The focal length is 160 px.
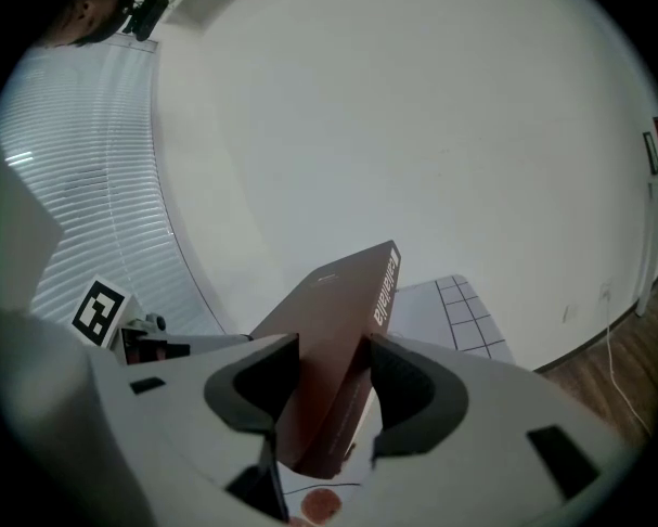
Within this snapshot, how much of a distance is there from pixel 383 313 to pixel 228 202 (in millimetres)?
625

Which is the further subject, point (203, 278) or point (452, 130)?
point (203, 278)

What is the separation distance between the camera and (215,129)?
485 mm

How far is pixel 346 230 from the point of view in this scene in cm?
48.1

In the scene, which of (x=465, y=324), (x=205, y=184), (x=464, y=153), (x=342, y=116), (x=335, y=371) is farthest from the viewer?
(x=205, y=184)

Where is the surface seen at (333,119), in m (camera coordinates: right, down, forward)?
(0.009, -0.402, 0.367)

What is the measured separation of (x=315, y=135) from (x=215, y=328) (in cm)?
62.8

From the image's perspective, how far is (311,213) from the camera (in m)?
0.502

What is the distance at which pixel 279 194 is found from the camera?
519 mm

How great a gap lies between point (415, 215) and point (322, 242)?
0.290 meters

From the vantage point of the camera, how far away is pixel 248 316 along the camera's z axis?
48.9 centimetres

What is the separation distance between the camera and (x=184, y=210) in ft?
1.272

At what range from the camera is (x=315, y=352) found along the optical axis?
0.336 feet

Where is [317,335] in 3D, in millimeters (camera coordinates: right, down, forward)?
(-9, 52, 112)

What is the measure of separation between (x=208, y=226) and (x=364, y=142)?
52.3 cm

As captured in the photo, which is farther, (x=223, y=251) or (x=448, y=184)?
(x=223, y=251)

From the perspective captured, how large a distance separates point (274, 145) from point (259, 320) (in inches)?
23.04

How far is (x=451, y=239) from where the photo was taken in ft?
1.223

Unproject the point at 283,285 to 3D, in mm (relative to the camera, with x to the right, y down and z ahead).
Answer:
(-185, 91, 654)

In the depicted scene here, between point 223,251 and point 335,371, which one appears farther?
point 223,251

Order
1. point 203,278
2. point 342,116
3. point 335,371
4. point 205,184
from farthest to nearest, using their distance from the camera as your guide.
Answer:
1. point 205,184
2. point 203,278
3. point 342,116
4. point 335,371

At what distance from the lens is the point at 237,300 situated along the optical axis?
0.475m

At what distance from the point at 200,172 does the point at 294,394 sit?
67.3 centimetres
